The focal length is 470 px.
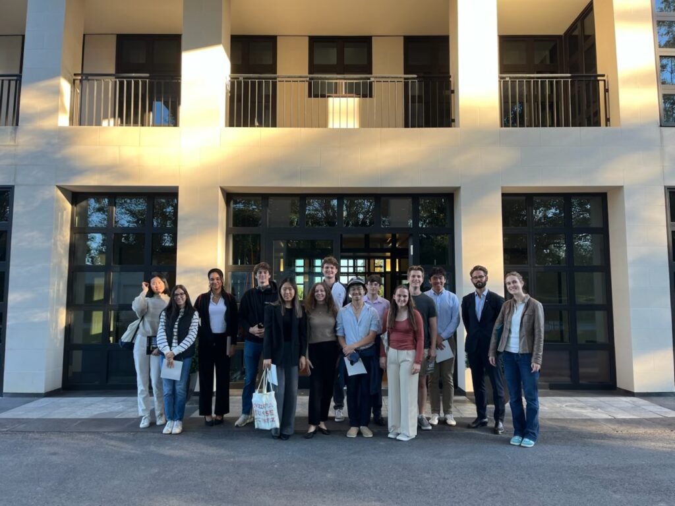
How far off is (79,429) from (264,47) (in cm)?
794

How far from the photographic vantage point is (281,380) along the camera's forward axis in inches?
214

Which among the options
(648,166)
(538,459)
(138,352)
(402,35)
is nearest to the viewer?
(538,459)

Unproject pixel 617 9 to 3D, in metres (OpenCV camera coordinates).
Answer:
(4.82, -4.18, 8.13)

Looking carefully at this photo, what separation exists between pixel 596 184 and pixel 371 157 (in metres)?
3.77

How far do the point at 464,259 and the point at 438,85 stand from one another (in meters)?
4.28

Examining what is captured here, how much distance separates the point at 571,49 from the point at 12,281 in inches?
447

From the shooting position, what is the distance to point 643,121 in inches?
314

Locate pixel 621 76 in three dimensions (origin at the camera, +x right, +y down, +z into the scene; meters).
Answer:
(4.86, -3.02, 8.09)

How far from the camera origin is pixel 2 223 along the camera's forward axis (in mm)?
7949

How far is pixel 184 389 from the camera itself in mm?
5648

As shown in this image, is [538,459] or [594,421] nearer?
[538,459]

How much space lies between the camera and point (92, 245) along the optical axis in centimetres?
848

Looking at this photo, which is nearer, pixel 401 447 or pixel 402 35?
pixel 401 447

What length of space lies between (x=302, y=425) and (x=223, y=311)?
1.75 metres

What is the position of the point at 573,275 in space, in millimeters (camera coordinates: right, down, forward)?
(4128, 398, 8297)

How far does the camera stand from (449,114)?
373 inches

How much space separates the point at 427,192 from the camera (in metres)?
8.29

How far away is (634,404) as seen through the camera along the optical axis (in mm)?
7066

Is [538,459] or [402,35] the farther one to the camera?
[402,35]

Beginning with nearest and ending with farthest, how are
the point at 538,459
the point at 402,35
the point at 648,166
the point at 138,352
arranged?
the point at 538,459
the point at 138,352
the point at 648,166
the point at 402,35

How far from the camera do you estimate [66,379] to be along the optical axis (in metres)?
8.17

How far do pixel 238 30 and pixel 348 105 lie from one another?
9.11 feet
